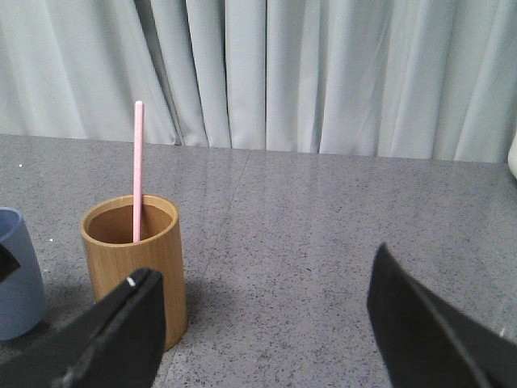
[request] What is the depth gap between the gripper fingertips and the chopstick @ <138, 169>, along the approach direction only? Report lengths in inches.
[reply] 9.8in ahead.
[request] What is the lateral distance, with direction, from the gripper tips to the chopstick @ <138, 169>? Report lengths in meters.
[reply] Probably 0.112m left.
